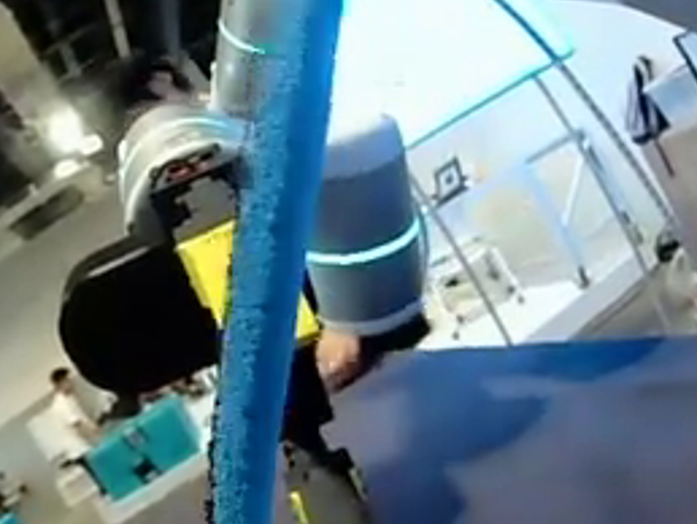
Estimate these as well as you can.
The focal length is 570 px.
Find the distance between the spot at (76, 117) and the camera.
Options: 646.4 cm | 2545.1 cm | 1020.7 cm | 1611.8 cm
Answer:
646.4 cm
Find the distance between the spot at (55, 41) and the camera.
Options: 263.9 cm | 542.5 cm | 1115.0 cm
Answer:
542.5 cm
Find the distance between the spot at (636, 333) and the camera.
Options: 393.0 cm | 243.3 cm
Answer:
243.3 cm
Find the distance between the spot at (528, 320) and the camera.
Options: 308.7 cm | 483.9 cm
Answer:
308.7 cm
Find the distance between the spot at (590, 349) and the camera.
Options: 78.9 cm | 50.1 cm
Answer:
50.1 cm
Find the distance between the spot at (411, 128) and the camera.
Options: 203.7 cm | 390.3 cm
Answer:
203.7 cm
